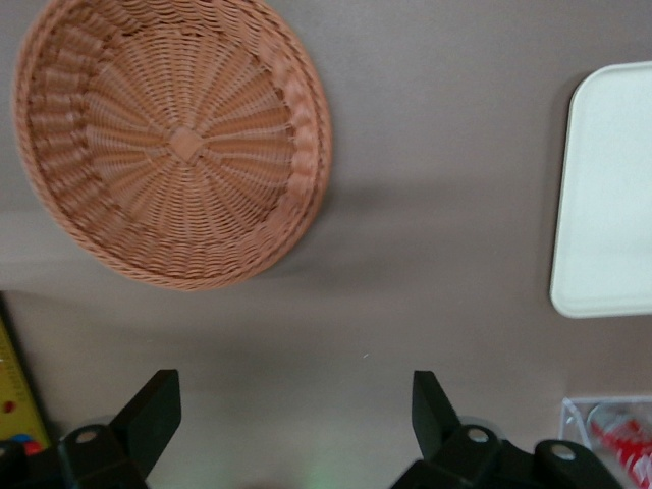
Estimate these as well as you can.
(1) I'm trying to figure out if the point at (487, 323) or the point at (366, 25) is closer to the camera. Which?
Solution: point at (366, 25)
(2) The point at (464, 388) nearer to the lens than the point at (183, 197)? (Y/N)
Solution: N
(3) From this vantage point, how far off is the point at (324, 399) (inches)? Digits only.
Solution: 20.6
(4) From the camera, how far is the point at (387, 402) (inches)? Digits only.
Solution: 20.5
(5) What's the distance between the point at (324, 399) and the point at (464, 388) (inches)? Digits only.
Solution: 7.2
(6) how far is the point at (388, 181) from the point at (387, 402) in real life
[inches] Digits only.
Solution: 11.5
